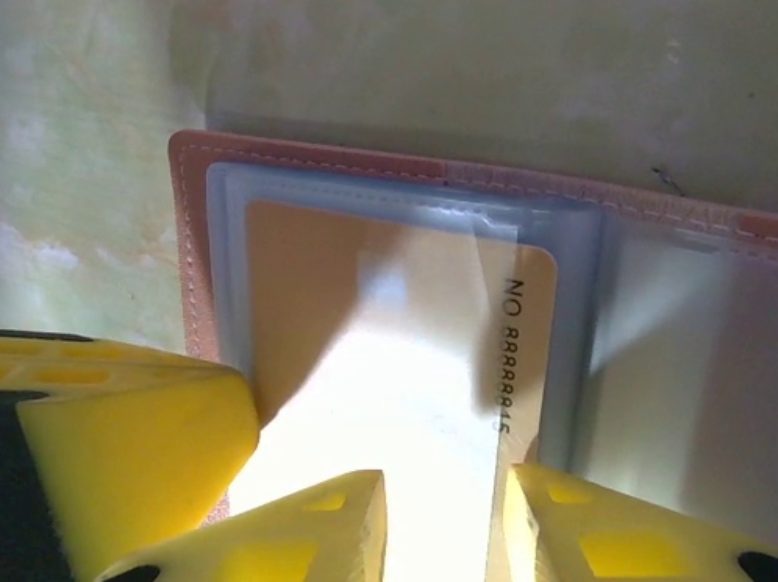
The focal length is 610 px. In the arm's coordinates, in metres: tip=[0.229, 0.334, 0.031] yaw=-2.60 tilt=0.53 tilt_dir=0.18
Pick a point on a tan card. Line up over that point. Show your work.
Tan card: at (403, 336)
Spot straight below the gripper: (463, 478)
Gap right in the image ≈ -0.009 m
Gap up in the image ≈ 0.023 m
Image right, in the arm's axes = (cos(yaw), sin(yaw)) = (cos(-2.60), sin(-2.60)) = (-0.857, -0.516)
Image up, in the arm's axes = (-sin(yaw), cos(yaw)) = (0.516, -0.857)
Move = gap right × image right + gap up × image up = -0.009 × (-0.857, -0.516) + 0.023 × (0.516, -0.857) = (0.020, -0.015) m
Goal = tip + move = (0.229, 0.334) + (0.020, -0.015) = (0.249, 0.319) m
Distance to move = √(0.020² + (-0.015)²) = 0.025 m
Lined up already (within 0.02 m)? 0.025 ≥ 0.02, so no
